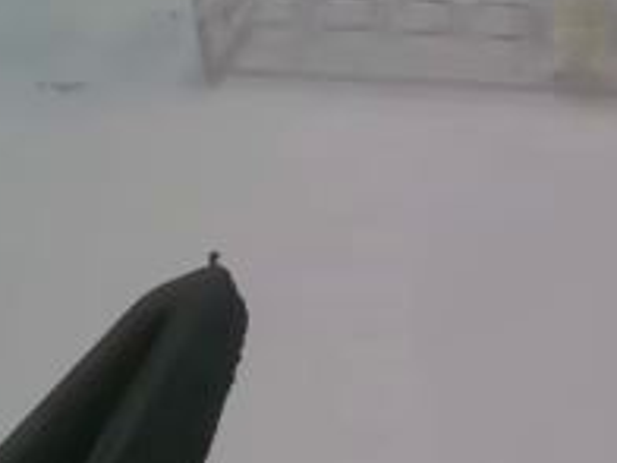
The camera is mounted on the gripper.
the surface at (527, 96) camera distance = 0.478 m.
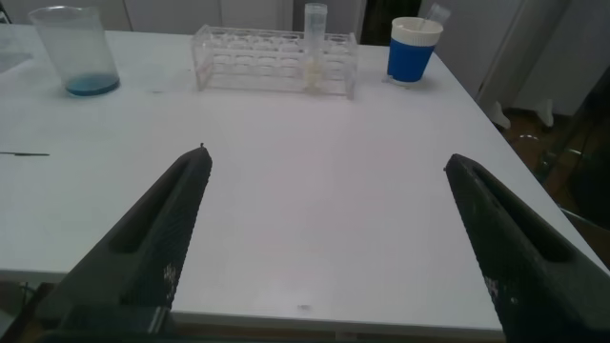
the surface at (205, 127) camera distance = 0.401 m.
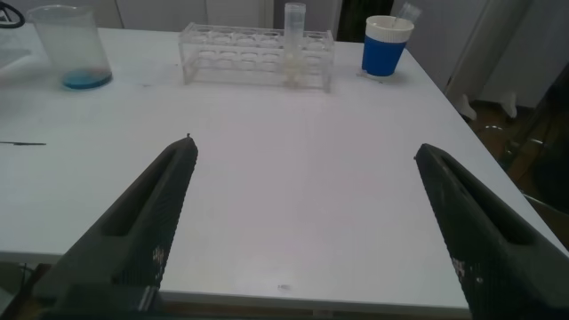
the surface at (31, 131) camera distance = 0.366 m.
